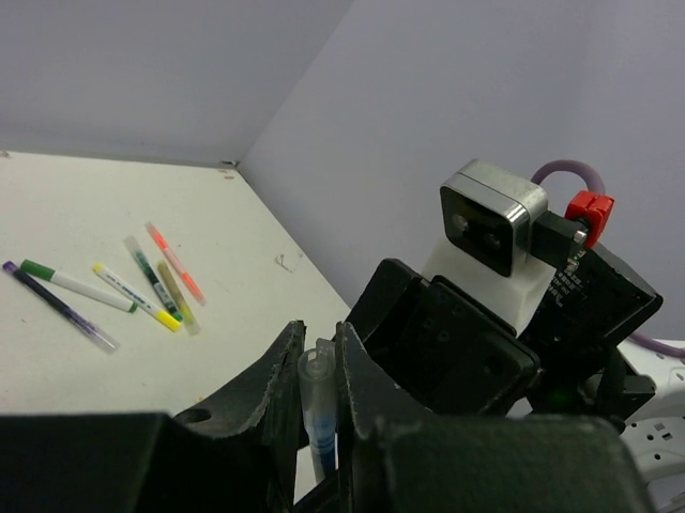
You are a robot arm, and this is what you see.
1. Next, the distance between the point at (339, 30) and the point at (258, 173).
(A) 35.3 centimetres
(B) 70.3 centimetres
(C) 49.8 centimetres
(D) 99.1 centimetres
A
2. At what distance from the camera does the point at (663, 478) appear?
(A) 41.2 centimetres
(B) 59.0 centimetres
A
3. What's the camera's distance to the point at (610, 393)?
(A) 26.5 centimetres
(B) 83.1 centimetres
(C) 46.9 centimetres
A
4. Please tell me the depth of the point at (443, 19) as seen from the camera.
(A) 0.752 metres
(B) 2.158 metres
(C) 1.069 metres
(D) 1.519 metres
A
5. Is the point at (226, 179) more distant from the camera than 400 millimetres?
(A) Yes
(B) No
A
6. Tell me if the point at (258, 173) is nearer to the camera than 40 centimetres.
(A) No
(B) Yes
A
